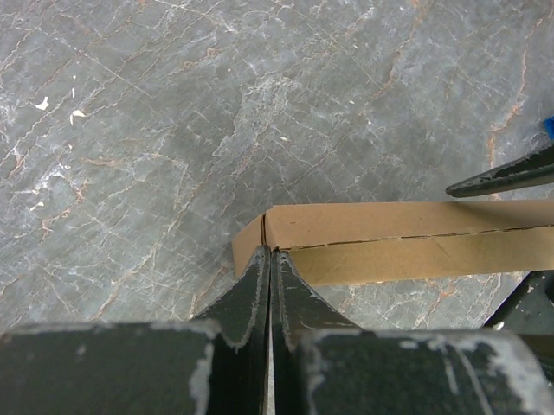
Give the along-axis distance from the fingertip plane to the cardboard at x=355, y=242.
5 mm
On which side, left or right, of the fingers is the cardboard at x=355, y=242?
right
